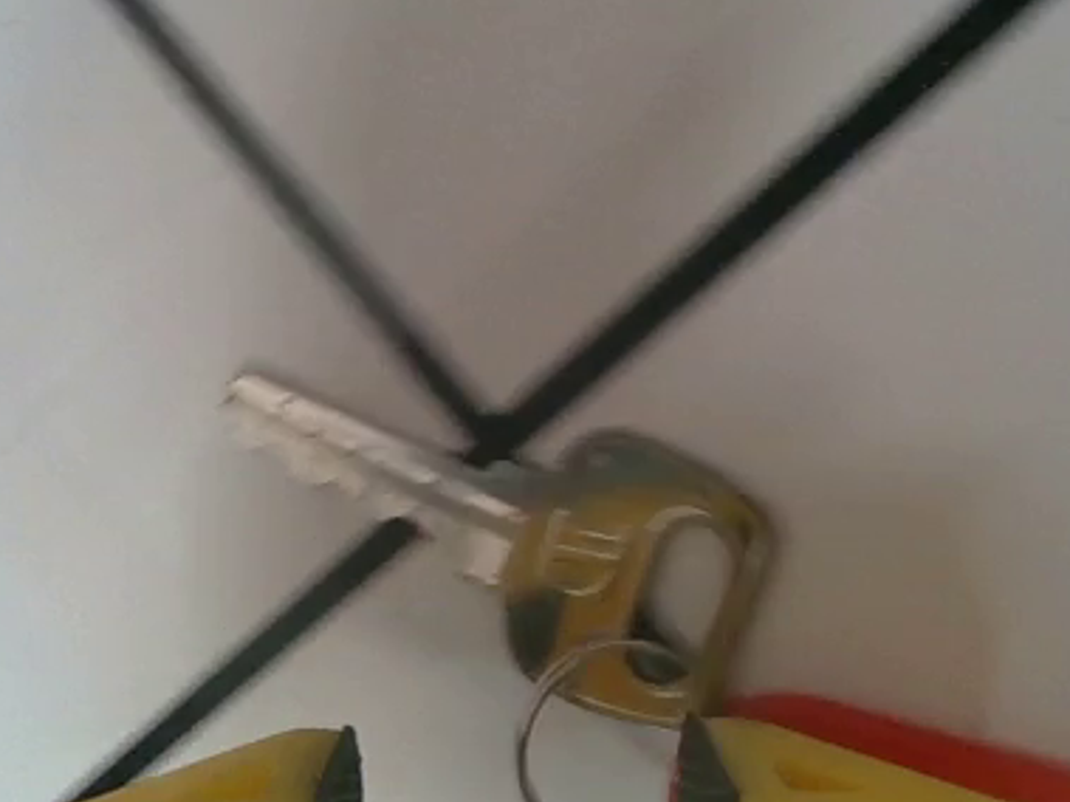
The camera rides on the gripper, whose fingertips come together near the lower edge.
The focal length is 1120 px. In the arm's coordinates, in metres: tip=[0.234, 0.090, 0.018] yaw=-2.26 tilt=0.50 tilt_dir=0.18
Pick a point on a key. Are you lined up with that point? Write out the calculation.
Key: pixel (489, 501)
Spot straight below the gripper: (560, 731)
Offset right in the image ≈ -0.006 m
Offset up in the image ≈ 0.021 m
Image right, in the arm's axes = (cos(yaw), sin(yaw)) = (cos(-2.26), sin(-2.26)) = (-0.636, -0.772)
Image up, in the arm's axes = (-sin(yaw), cos(yaw)) = (0.772, -0.636)
Move = offset right × image right + offset up × image up = -0.006 × (-0.636, -0.772) + 0.021 × (0.772, -0.636) = (0.020, -0.009) m
Goal = tip + move = (0.234, 0.090) + (0.020, -0.009) = (0.254, 0.081) m
Distance to move = √(0.020² + (-0.009)²) = 0.022 m
Lined up (within 0.02 m)? 0.022 ≥ 0.02, so no
